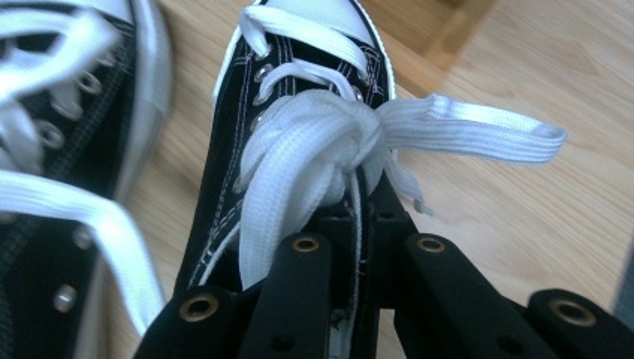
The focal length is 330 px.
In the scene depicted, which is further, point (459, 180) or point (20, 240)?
point (459, 180)

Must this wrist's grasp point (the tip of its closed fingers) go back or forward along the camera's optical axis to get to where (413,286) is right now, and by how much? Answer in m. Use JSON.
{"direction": "back", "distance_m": 0.046}

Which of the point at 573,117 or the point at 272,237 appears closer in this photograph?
the point at 272,237

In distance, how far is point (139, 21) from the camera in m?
0.16

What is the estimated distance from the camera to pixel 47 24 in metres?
0.14

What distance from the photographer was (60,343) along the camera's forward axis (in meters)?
0.11

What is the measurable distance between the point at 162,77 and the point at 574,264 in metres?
0.26

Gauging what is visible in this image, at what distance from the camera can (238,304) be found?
60mm

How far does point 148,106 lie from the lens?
0.524ft

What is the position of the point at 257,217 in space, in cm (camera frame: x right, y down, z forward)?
(-1.4, 0.9, 7.9)

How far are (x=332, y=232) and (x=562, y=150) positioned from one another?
210mm

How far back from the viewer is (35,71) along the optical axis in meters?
0.10

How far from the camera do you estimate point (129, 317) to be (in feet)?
0.49

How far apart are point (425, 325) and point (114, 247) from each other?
9.6cm

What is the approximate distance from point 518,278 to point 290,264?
172 millimetres

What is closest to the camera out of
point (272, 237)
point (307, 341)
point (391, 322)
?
point (307, 341)

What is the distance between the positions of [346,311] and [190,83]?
0.547ft

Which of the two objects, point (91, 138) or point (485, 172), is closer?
point (91, 138)

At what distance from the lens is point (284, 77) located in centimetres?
13.0

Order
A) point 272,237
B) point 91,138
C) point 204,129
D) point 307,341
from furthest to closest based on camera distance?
point 204,129
point 91,138
point 272,237
point 307,341

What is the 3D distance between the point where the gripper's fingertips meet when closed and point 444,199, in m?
0.10

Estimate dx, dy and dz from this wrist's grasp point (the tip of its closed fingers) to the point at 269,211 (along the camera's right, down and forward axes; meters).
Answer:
(-0.020, 0.001, -0.034)

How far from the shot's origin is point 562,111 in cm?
22.4

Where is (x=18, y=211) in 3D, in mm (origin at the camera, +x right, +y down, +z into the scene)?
(-85, 9, 92)

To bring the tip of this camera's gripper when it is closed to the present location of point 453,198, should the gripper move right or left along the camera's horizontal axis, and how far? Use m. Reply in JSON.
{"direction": "right", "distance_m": 0.073}

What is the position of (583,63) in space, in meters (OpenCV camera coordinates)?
(0.200, -0.087, 0.242)

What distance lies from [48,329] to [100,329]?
0.03 m
